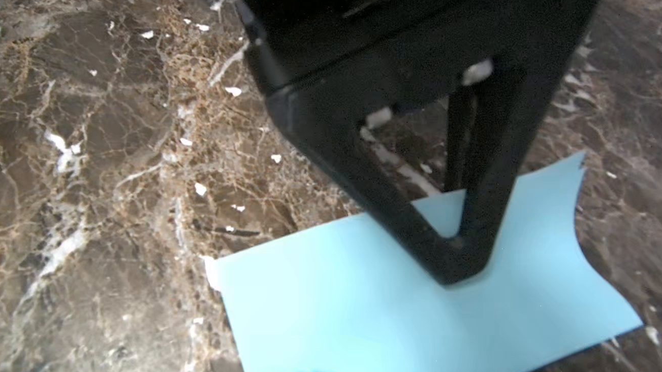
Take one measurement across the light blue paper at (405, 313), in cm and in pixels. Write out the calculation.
Physical size: about 12.1 cm
Opposite edges: (244, 368), (582, 255)
Size in the image = sqrt((582 - 244)^2 + (368 - 255)^2) = 356 px
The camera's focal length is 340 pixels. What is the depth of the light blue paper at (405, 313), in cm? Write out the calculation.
Depth = focal length * physical size / size in the image = 340 * 12.1 / 356 = 11.6 cm
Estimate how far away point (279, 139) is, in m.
0.15
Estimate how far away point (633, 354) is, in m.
0.10
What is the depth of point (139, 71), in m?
0.18
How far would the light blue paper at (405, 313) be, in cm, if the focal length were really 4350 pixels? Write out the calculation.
Depth = focal length * physical size / size in the image = 4350 * 12.1 / 356 = 147.9 cm
